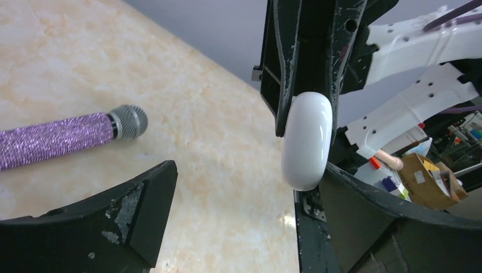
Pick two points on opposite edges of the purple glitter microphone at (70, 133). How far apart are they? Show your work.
Physical size ≈ 4.0 cm
Edges: (67, 119), (75, 151)
Apparent size = √((75 − 67)² + (151 − 119)²) = 33 px
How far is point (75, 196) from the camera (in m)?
0.28
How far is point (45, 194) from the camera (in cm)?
26.5
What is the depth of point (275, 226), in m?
0.44
